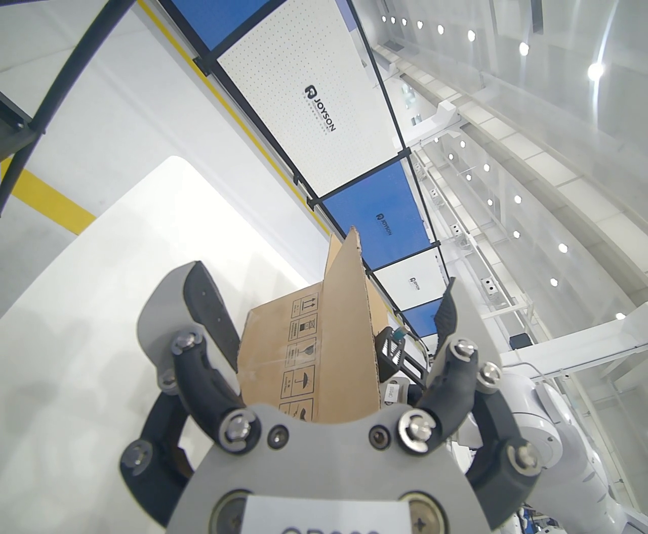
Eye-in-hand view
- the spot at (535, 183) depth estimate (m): 5.33
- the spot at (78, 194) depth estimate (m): 0.78
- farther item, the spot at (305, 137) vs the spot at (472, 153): spot at (472, 153)
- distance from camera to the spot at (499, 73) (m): 5.04
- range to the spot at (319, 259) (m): 2.48
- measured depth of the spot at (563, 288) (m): 5.38
